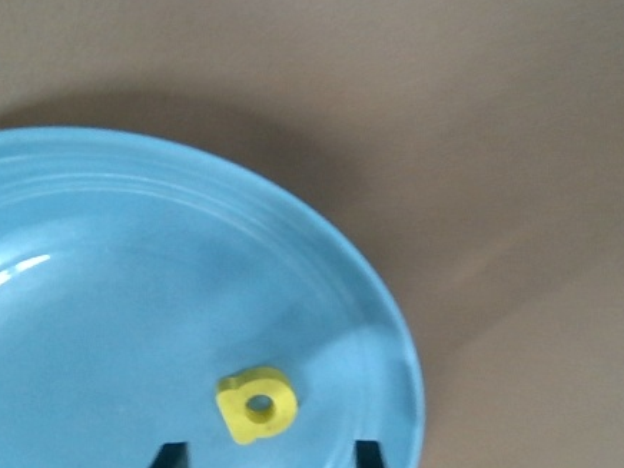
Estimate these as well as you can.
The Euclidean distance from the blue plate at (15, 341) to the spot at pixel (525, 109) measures 0.17 m.
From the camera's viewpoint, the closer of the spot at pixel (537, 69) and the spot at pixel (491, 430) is the spot at pixel (537, 69).
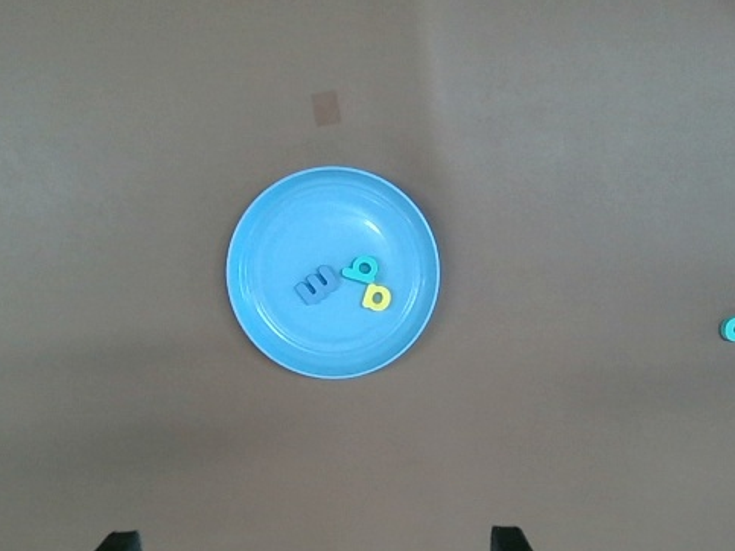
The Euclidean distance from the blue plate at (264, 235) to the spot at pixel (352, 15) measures 0.22 m.
